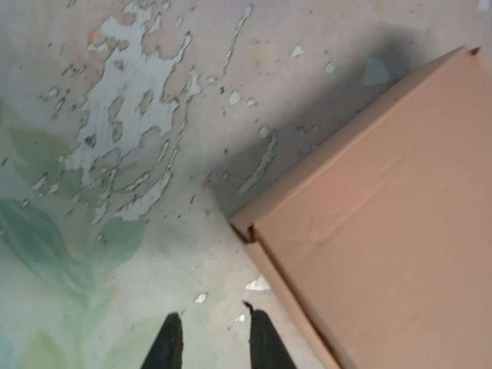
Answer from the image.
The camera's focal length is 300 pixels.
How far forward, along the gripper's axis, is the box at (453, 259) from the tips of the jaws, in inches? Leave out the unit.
1.3
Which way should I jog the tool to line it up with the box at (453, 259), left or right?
right
